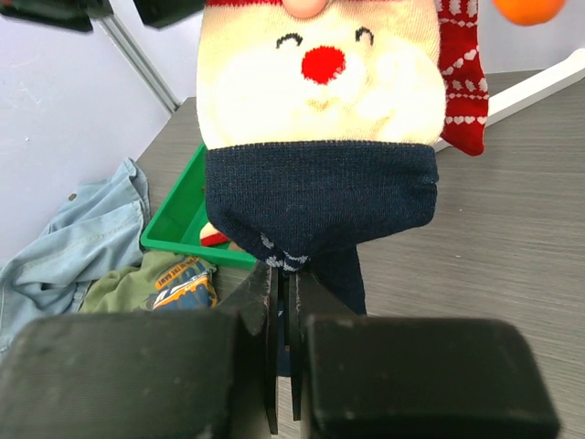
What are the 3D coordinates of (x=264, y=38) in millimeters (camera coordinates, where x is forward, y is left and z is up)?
(104, 9, 53)

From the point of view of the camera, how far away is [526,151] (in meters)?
0.442

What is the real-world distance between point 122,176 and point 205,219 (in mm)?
276

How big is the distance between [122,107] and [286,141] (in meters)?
0.856

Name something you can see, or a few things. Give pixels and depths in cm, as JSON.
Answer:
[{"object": "Santa-face sock", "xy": [320, 82], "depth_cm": 10.1}]

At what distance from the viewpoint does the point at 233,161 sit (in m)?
0.103

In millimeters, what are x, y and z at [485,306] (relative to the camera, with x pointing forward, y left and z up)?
(353, -191, -87)

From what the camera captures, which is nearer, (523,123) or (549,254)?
(549,254)

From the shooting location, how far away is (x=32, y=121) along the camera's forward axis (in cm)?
68.0

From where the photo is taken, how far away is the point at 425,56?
0.107 meters

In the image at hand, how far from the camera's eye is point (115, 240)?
1.883 feet

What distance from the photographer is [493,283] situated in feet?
1.195

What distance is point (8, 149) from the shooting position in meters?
0.655

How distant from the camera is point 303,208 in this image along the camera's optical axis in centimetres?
10.2

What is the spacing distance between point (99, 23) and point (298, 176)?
0.874 m

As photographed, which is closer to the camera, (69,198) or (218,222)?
(218,222)

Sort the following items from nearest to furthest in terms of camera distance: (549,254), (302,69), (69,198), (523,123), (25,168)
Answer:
(302,69)
(549,254)
(523,123)
(25,168)
(69,198)

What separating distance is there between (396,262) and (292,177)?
34.4cm
